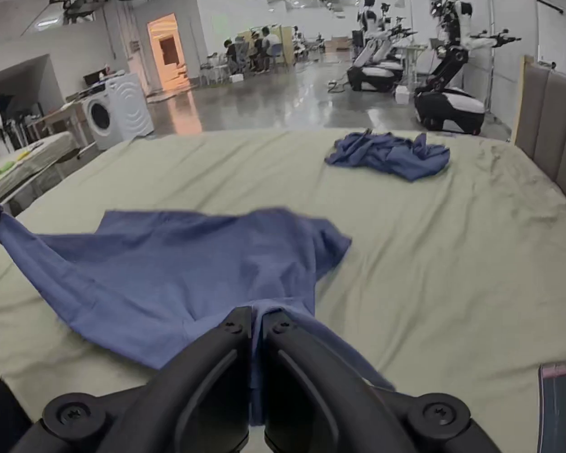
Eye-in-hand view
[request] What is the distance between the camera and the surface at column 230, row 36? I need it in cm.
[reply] 613.8 centimeters
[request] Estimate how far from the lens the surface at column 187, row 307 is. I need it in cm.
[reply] 35.6 centimeters
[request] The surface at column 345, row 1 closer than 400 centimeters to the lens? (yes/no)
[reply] no
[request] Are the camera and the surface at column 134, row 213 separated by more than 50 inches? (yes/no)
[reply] no
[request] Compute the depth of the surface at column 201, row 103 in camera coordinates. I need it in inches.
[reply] 161.1 inches
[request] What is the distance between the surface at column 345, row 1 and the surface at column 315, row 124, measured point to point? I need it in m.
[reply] 6.230 meters
